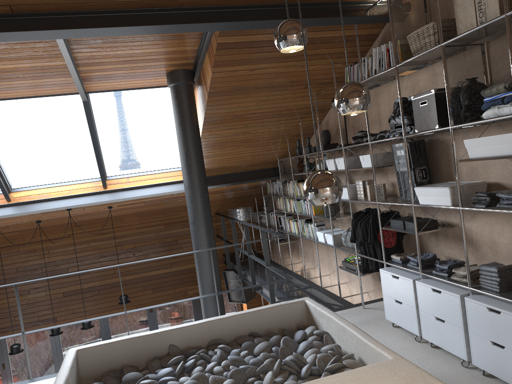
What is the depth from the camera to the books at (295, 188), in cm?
661.9
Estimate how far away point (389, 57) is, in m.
3.889
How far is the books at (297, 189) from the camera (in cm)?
657.2
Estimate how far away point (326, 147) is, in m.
5.472
